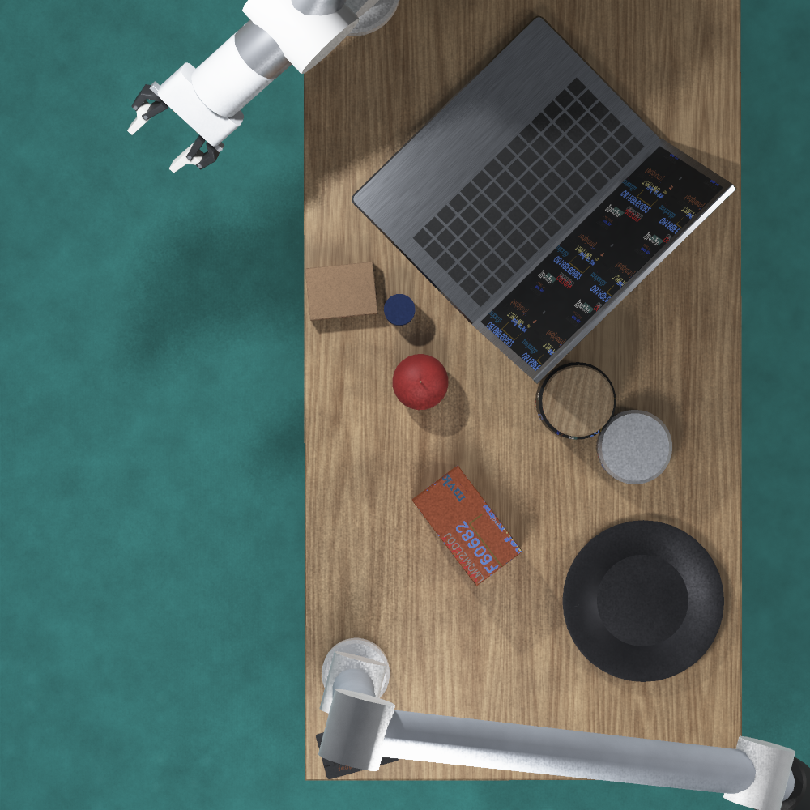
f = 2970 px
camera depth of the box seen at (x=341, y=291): 3.39 meters
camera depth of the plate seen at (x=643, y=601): 3.42 meters
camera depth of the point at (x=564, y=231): 3.41 meters
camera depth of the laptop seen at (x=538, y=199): 3.41 meters
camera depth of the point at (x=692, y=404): 3.42 meters
